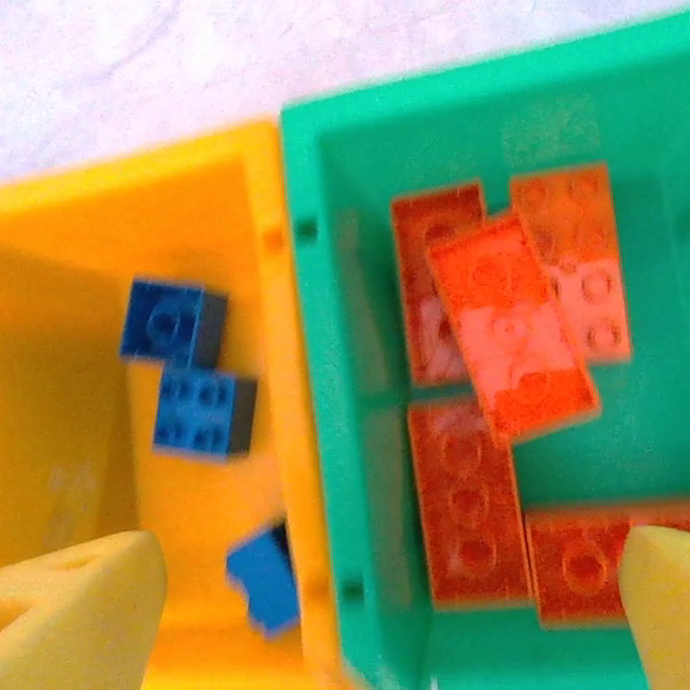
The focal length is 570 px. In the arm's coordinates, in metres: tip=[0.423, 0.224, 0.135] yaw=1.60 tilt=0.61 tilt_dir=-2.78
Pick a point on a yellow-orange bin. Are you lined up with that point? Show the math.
Yellow-orange bin: pixel (46, 465)
Spot straight below the gripper: (454, 486)
Offset right in the picture ≈ -0.138 m
Offset up in the picture ≈ 0.007 m
Picture right, in the arm's axes = (cos(yaw), sin(yaw)) = (cos(1.60), sin(1.60)) = (-0.029, 1.000)
Picture up, in the arm's axes = (-sin(yaw), cos(yaw)) = (-1.000, -0.029)
Move = offset right · picture right + offset up · picture up = -0.138 · (-0.029, 1.000) + 0.007 · (-1.000, -0.029) = (-0.003, -0.138) m
Goal = tip + move = (0.423, 0.224) + (-0.003, -0.138) = (0.420, 0.086) m
Length of the move = √((-0.003)² + (-0.138)²) = 0.138 m
Lined up (within 0.02 m)? 0.138 ≥ 0.02, so no
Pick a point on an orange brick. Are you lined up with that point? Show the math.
Orange brick: pixel (466, 479)
Spot straight below the gripper: (454, 486)
Offset right in the picture ≈ 0.004 m
Offset up in the picture ≈ 0.002 m
Picture right, in the arm's axes = (cos(yaw), sin(yaw)) = (cos(1.60), sin(1.60)) = (-0.029, 1.000)
Picture up, in the arm's axes = (-sin(yaw), cos(yaw)) = (-1.000, -0.029)
Move = offset right · picture right + offset up · picture up = 0.004 · (-0.029, 1.000) + 0.002 · (-1.000, -0.029) = (-0.002, 0.004) m
Goal = tip + move = (0.423, 0.224) + (-0.002, 0.004) = (0.421, 0.228) m
Length of the move = √((-0.002)² + 0.004²) = 0.004 m
Lined up (within 0.02 m)? 0.004 < 0.02, so yes
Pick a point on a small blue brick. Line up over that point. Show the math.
Small blue brick: pixel (175, 322)
Spot straight below the gripper: (454, 486)
Offset right in the picture ≈ -0.106 m
Offset up in the picture ≈ 0.060 m
Picture right, in the arm's axes = (cos(yaw), sin(yaw)) = (cos(1.60), sin(1.60)) = (-0.029, 1.000)
Picture up, in the arm's axes = (-sin(yaw), cos(yaw)) = (-1.000, -0.029)
Move = offset right · picture right + offset up · picture up = -0.106 · (-0.029, 1.000) + 0.060 · (-1.000, -0.029) = (-0.057, -0.108) m
Goal = tip + move = (0.423, 0.224) + (-0.057, -0.108) = (0.366, 0.116) m
Length of the move = √((-0.057)² + (-0.108)²) = 0.122 m
Lined up before moving (within 0.02 m)? 0.122 ≥ 0.02, so no
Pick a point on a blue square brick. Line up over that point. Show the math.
Blue square brick: pixel (259, 563)
Spot straight below the gripper: (454, 486)
Offset right in the picture ≈ -0.065 m
Offset up in the picture ≈ -0.025 m
Picture right, in the arm's axes = (cos(yaw), sin(yaw)) = (cos(1.60), sin(1.60)) = (-0.029, 1.000)
Picture up, in the arm's axes = (-sin(yaw), cos(yaw)) = (-1.000, -0.029)
Move = offset right · picture right + offset up · picture up = -0.065 · (-0.029, 1.000) + (-0.025) · (-1.000, -0.029) = (0.027, -0.064) m
Goal = tip + move = (0.423, 0.224) + (0.027, -0.064) = (0.450, 0.160) m
Length of the move = √(0.027² + (-0.064)²) = 0.069 m
Lined up before moving (within 0.02 m)? 0.069 ≥ 0.02, so no
